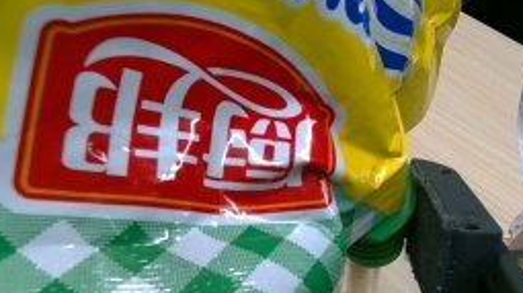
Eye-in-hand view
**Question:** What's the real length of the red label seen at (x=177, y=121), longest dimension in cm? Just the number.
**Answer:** 4.5

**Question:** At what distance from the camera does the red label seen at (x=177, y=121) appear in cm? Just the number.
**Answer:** 6.7

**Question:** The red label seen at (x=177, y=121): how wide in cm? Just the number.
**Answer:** 2.8

